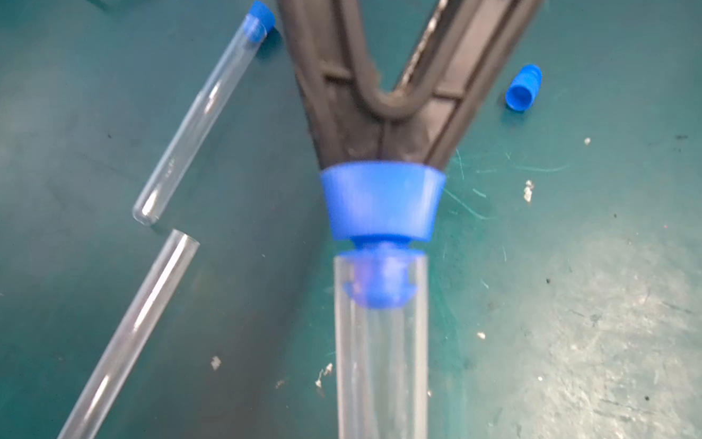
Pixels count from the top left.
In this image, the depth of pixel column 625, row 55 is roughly 20.6 cm.
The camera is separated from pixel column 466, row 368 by 15.5 cm.
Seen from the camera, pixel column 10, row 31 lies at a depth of 33.2 cm.
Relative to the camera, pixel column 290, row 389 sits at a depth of 16.9 cm.
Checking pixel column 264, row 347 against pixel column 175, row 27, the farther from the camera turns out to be pixel column 175, row 27.
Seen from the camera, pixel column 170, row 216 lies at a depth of 22.6 cm.
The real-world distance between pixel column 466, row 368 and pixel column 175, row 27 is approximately 29.6 cm.
